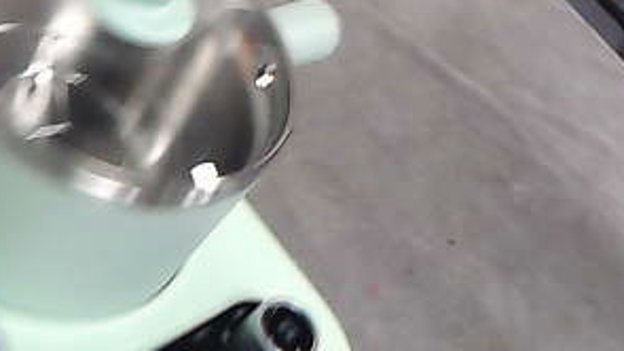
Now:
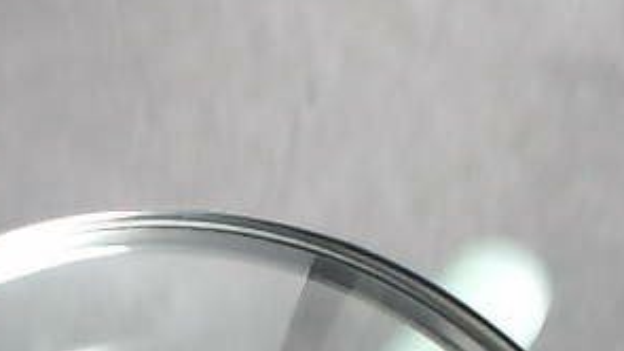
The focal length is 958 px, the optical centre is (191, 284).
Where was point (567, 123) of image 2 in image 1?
[379, 65]
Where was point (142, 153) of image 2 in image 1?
out of view
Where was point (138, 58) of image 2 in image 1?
out of view
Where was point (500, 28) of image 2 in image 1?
[360, 1]
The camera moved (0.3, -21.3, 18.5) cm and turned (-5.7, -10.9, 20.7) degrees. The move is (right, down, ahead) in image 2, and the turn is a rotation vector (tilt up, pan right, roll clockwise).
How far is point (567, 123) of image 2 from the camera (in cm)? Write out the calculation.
In image 1: (379, 65)
Lens distortion: small
With the camera's turn undone = (379, 65) rotated by (5.7, 10.9, -20.7) degrees = (466, -142)
Shift in y = -142 - 123 = -265 px
Pixels from centre = -142 - 284 = -426 px
Depth = (focal length · move down - pixels from centre · move ahead) / shift = (958 · (-21.3) - (-426) · 18.5) / (-265) = (-20405.4 - (-7881)) / (-265) = -12524.4 / (-265) = 47.3 cm
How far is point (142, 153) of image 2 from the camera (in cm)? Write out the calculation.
In image 1: out of view, so can't triangulate
Estimated depth ≈ 44.1 cm
